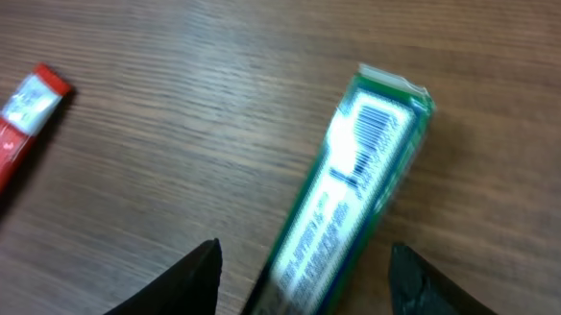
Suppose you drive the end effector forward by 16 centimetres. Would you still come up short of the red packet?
no
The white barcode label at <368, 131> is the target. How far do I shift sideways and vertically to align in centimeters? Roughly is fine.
right: 2, then up: 4
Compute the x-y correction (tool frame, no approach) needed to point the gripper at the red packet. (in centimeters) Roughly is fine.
left: 14, then up: 2
